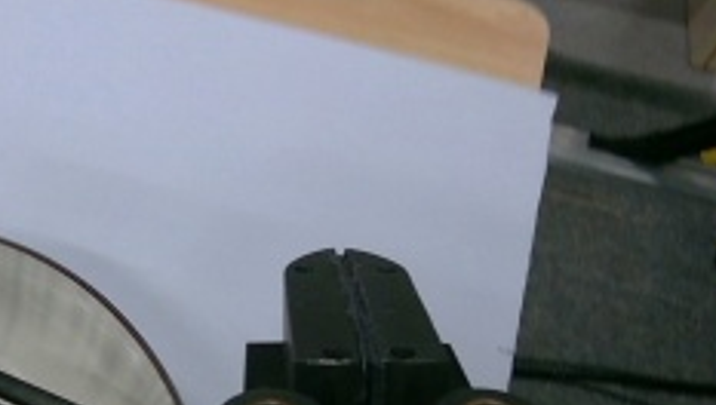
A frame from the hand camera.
> How far is the spot at (539,381) from me, looking through this camera? (Unit: mm)
897
> How far is the spot at (609,56) from me, looking through this camera? (Unit: mm)
1312
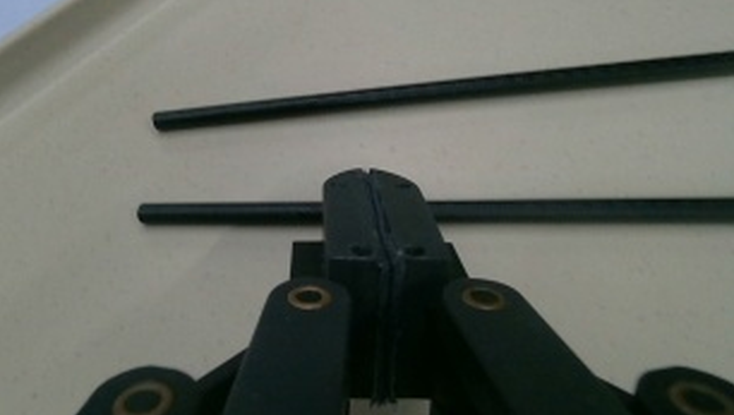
> How far is the spot at (332,327) from me, looking through this camera? (Unit: mm)
62
> How far is the spot at (401,15) from me, looking through this camera? (Unit: mm)
144
